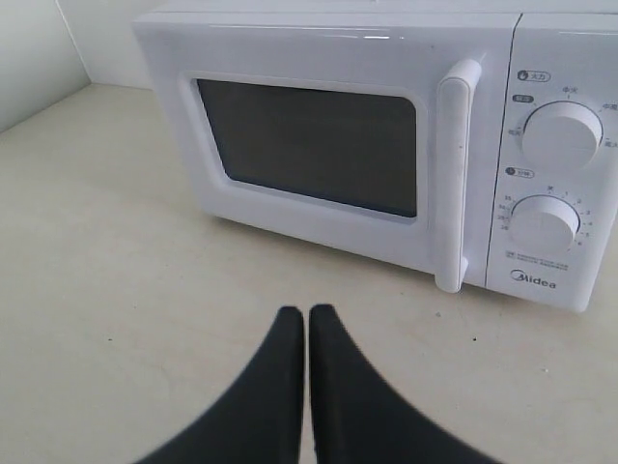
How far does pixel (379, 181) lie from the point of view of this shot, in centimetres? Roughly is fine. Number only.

44

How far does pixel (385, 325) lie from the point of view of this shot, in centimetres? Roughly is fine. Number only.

45

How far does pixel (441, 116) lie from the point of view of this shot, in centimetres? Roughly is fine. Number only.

32

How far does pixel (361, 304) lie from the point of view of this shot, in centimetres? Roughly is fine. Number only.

48

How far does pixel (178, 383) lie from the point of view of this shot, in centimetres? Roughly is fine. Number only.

44

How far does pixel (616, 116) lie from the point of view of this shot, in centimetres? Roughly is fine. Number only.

30

